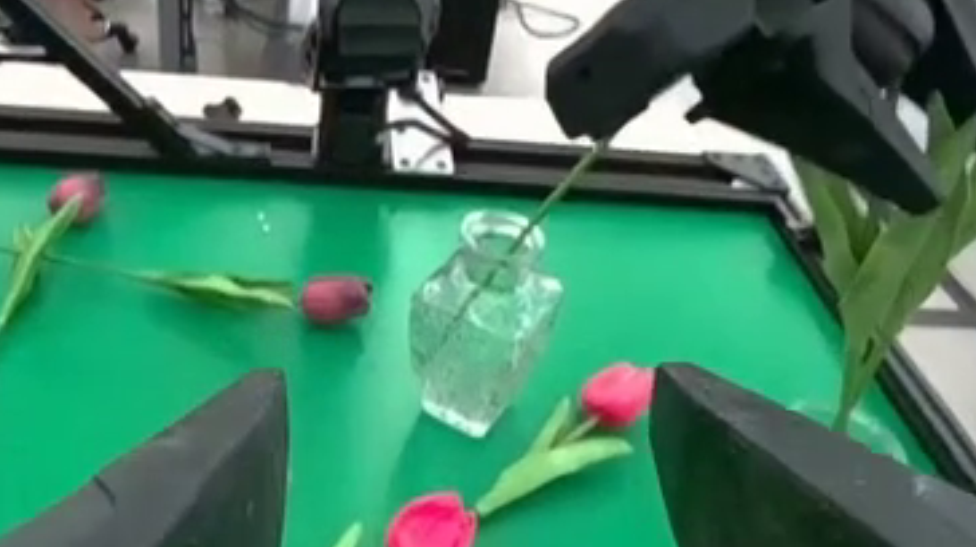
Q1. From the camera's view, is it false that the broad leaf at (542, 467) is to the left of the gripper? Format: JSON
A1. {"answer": "yes"}

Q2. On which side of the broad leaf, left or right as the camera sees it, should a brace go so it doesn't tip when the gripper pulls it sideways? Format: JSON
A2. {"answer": "left"}

